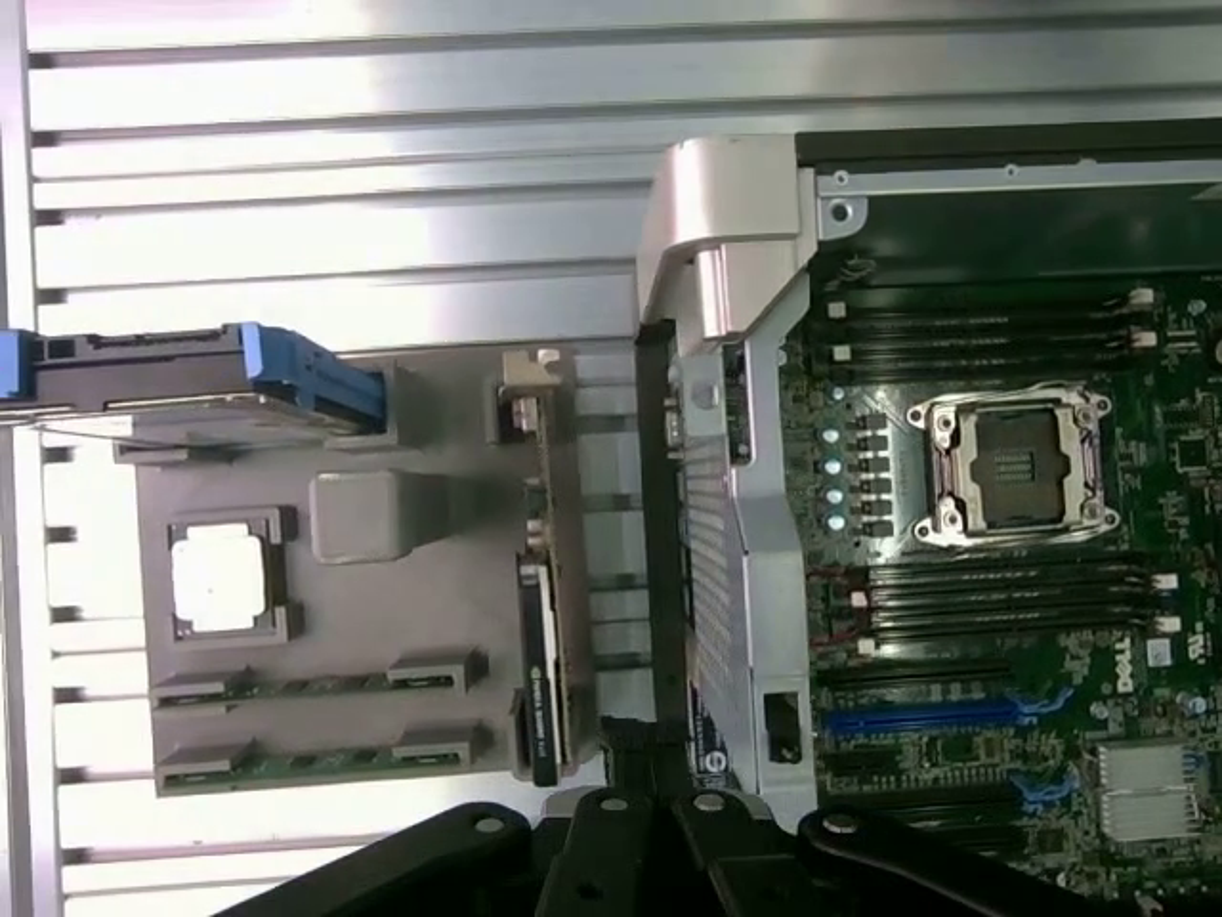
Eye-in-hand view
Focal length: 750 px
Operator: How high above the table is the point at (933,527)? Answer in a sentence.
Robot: Relative to the table, the height of the point at (933,527) is 0.021 m.
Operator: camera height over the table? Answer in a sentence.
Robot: The camera is 0.379 m above the table.
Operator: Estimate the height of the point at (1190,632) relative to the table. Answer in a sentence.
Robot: Measured up from the table, the point at (1190,632) is at 0.019 m.
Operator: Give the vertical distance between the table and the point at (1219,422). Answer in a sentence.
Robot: Measured up from the table, the point at (1219,422) is at 0.019 m.
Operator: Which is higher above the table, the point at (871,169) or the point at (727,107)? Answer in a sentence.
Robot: Of the point at (871,169) and the point at (727,107), the point at (871,169) is higher.
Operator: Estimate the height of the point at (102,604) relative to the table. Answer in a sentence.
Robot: Measured up from the table, the point at (102,604) is at 0.000 m.
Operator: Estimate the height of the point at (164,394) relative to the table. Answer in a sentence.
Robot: The point at (164,394) is 0.155 m above the table.
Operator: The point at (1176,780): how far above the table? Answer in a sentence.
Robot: Relative to the table, the height of the point at (1176,780) is 0.025 m.
